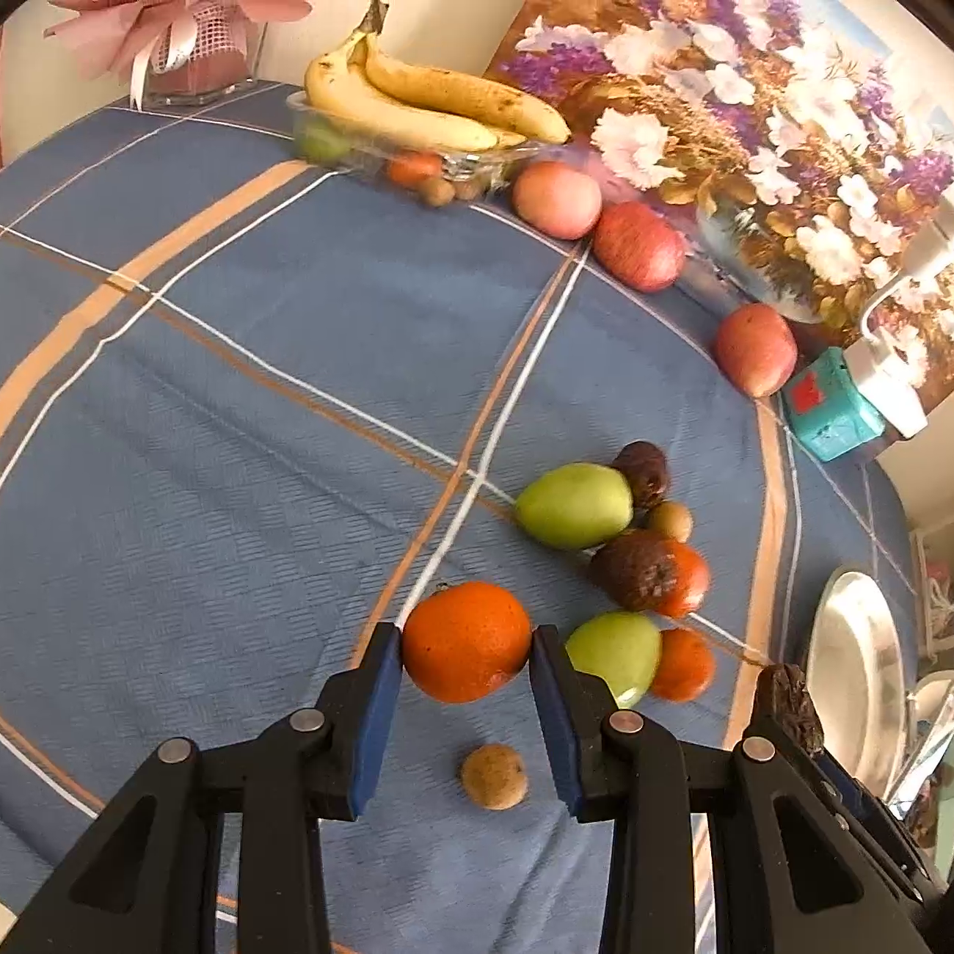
Query: For a two-finger grasp, how wide is the orange? A rough figure will do.
Result: 3 cm
Query: Find the depth of the orange. A rough figure will do.
Result: 11 cm
